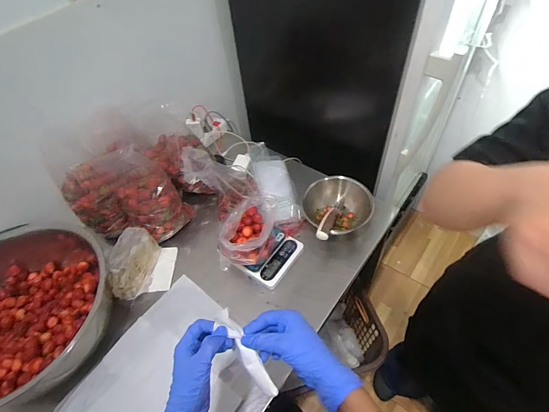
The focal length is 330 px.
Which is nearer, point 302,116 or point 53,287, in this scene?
point 53,287

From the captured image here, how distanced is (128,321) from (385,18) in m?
0.985

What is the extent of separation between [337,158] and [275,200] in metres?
0.475

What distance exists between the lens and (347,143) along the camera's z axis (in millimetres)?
1080

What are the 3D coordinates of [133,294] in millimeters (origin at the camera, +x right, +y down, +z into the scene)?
(-315, 198, 734)

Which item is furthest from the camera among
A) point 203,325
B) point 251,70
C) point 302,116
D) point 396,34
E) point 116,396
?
point 302,116

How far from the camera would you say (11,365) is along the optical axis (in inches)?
23.33

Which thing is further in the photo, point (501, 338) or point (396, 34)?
point (501, 338)

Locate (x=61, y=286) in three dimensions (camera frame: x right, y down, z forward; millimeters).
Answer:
(-490, 186, 757)

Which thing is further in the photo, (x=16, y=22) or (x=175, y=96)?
(x=175, y=96)

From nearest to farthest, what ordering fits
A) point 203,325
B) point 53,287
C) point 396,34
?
point 203,325, point 53,287, point 396,34

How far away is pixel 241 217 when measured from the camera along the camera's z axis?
2.368 feet

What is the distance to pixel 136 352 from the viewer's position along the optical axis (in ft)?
2.237

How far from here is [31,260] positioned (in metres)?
0.812

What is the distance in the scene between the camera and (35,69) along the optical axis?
1.968ft

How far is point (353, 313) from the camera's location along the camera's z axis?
1232mm

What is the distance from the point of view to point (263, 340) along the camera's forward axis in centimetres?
40.3

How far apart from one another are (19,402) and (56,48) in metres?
0.636

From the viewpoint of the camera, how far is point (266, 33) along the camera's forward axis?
0.914m

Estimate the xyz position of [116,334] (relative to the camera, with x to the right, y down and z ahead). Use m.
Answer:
(-0.340, 0.276, 0.707)

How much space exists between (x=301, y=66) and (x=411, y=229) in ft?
3.217

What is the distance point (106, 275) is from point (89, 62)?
466 millimetres

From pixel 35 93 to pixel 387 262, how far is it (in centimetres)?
142.1
